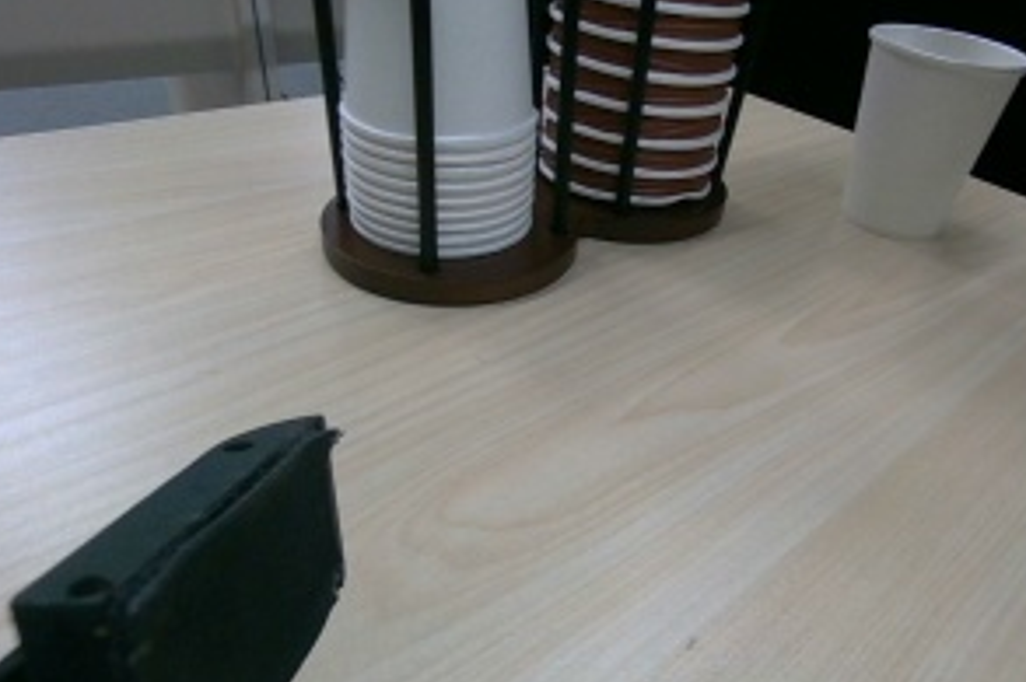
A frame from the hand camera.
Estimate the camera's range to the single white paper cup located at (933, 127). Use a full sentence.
From the viewpoint of this photo, the single white paper cup located at (933, 127) is 35.4 centimetres away.
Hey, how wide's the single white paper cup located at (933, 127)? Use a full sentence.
Side to side, the width of the single white paper cup located at (933, 127) is about 6.2 centimetres.
